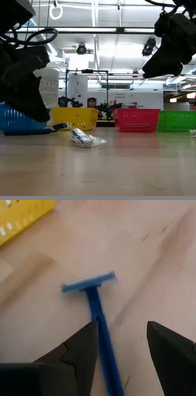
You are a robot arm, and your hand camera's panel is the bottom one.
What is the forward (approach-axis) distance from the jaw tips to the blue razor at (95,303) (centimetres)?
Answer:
Approximately 3.3 cm.
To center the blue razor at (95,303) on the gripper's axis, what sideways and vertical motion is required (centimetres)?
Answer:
Roughly 2.0 cm to the left and 0.5 cm up.
